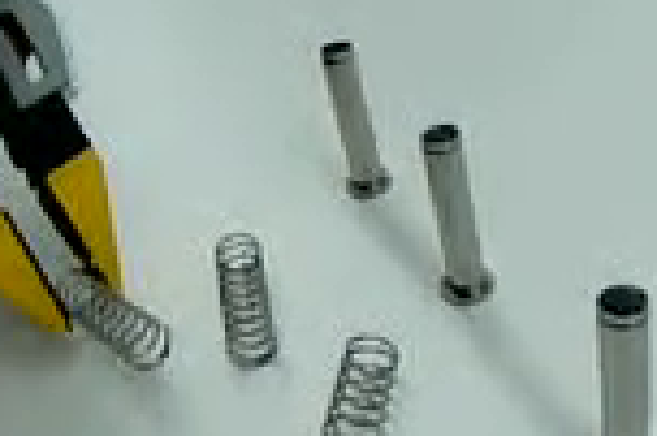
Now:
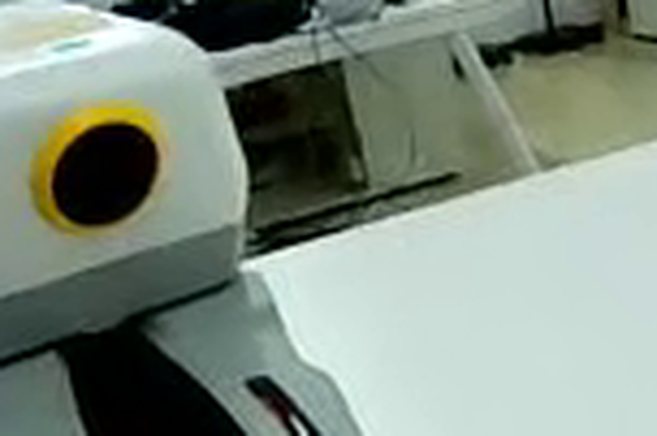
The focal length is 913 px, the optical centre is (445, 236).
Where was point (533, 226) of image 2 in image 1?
out of view
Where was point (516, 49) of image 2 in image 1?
out of view
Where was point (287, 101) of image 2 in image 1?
out of view
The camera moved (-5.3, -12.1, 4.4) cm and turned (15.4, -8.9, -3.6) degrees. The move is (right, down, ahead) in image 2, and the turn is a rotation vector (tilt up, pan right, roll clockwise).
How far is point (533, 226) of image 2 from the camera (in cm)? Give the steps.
Match in image 1: out of view, so can't triangulate
Depth: about 80.1 cm
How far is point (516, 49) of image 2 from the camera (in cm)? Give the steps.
Match in image 1: out of view, so can't triangulate
Depth: about 505.4 cm
